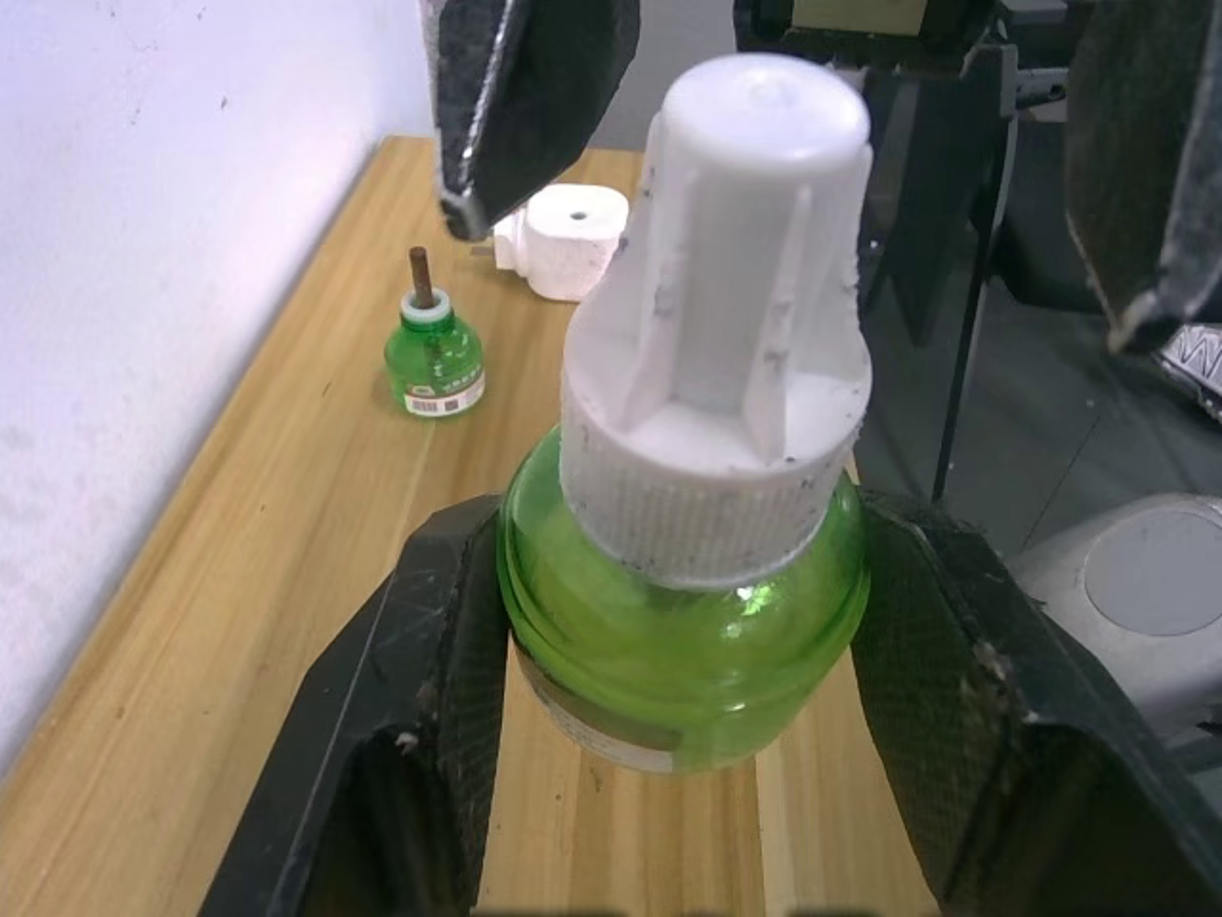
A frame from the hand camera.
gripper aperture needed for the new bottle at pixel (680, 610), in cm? 2.5
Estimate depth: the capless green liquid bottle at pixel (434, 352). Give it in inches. 13.2
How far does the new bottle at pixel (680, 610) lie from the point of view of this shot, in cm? 7.0
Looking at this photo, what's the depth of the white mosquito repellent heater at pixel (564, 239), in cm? 39.1
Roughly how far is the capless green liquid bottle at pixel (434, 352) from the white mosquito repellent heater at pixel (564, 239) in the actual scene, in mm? 101
